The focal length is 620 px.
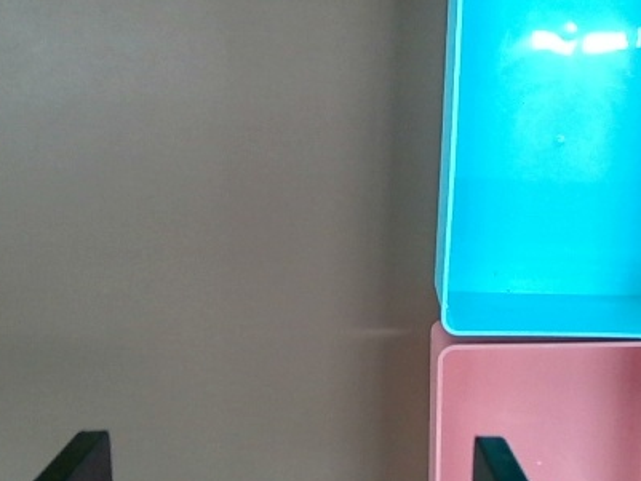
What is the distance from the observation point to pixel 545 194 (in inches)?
23.20

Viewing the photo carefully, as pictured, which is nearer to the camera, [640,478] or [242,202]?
[242,202]

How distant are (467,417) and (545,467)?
0.100 meters

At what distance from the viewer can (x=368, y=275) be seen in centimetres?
60.5

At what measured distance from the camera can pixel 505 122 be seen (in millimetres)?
579

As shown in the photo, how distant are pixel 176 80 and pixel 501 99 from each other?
0.305m

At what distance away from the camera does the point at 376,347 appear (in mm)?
617

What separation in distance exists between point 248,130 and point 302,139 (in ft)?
0.170

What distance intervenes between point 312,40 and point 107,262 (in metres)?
0.290

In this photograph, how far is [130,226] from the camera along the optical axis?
60.2 cm

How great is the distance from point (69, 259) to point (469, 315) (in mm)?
385

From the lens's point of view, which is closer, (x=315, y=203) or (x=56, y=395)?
(x=315, y=203)

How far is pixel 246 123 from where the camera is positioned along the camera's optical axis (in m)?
0.582

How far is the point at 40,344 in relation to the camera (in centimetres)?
62.5

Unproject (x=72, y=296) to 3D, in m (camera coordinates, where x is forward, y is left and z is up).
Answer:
(0.615, 0.244, -0.055)

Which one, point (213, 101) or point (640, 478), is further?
point (640, 478)

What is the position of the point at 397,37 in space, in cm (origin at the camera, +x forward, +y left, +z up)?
(56.5, -7.1, 18.8)

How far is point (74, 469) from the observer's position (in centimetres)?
13.2

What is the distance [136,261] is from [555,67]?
1.445 feet

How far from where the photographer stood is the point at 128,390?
631 millimetres

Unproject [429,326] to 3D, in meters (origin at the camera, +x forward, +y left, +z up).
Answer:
(0.612, -0.108, -0.085)
